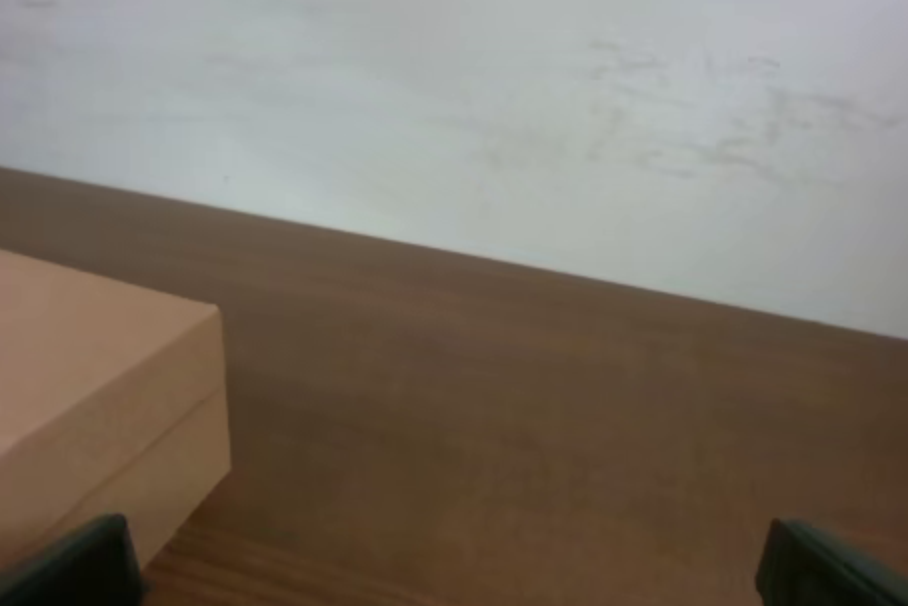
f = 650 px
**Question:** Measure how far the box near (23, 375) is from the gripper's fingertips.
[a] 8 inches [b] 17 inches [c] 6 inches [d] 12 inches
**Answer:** [a] 8 inches

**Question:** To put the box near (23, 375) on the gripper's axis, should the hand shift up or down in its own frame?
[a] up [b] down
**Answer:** [b] down

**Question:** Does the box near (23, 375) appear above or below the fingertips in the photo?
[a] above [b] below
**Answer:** [a] above

